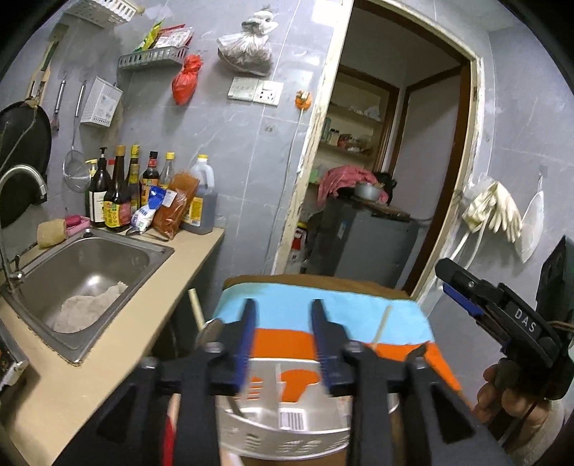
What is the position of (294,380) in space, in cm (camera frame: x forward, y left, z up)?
(28.8, -1.5, -19.6)

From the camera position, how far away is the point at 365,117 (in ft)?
5.593

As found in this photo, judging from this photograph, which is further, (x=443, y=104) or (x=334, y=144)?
(x=334, y=144)

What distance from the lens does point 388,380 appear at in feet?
0.208

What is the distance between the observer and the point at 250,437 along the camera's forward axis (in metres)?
0.135

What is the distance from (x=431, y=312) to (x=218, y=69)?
1444mm

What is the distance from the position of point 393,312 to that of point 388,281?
0.937 metres

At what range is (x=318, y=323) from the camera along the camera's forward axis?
0.102m

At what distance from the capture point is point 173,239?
1.987 ft

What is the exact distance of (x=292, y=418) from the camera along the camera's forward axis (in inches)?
8.50

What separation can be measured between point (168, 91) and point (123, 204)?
44.3 cm

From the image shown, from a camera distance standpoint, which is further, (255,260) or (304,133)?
(255,260)

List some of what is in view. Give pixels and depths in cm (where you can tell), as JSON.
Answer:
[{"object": "metal utensil holder", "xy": [284, 426]}, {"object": "spoon", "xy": [208, 333]}, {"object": "chopstick", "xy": [196, 307]}, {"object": "beige counter", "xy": [107, 341], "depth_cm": 24.2}, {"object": "doorway", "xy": [394, 180], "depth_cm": 166.5}, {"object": "steel sink", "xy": [83, 272]}]

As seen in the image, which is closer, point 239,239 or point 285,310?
point 285,310

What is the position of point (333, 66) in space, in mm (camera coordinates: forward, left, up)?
(559, -173, 639)

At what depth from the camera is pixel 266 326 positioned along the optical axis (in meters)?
0.372

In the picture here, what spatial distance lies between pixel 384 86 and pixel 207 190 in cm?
200.5

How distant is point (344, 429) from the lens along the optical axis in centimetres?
12.8
